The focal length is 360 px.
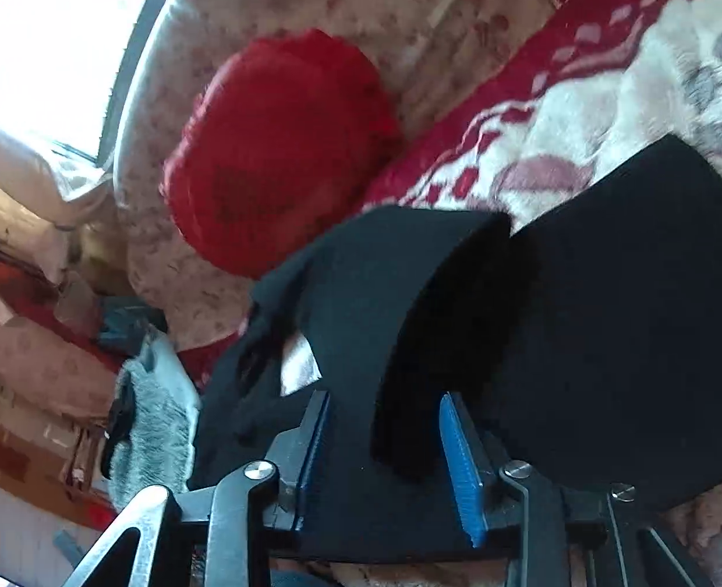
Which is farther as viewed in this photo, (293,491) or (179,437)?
(179,437)

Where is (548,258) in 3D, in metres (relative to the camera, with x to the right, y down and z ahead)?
(0.070, -0.014, 0.122)

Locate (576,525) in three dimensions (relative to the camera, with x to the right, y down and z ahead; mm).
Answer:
(46, 50, 55)

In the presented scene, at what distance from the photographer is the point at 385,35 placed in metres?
0.372

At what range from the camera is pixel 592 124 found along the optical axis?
0.431ft

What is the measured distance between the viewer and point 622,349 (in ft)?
0.290

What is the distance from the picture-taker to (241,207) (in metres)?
0.474

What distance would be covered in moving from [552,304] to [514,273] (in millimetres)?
23

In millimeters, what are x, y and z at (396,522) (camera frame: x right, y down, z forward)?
(14, 95, 127)

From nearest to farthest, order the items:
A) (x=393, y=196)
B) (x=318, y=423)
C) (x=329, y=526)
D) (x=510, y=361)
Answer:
(x=318, y=423), (x=510, y=361), (x=329, y=526), (x=393, y=196)

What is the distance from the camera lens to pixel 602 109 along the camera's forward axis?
12.8cm

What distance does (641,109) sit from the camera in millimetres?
108

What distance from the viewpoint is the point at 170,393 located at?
0.640 meters

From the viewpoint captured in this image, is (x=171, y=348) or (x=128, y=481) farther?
(x=171, y=348)

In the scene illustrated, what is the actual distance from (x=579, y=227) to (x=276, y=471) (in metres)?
0.127

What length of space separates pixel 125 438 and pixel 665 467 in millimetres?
780

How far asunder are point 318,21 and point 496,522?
22.49 inches

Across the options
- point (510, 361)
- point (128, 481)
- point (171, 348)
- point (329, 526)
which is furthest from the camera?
point (171, 348)

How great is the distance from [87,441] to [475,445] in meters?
1.858

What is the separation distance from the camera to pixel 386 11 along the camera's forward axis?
358mm

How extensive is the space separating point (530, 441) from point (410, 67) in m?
0.430

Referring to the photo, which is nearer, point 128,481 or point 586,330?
point 586,330

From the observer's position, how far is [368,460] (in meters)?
0.146
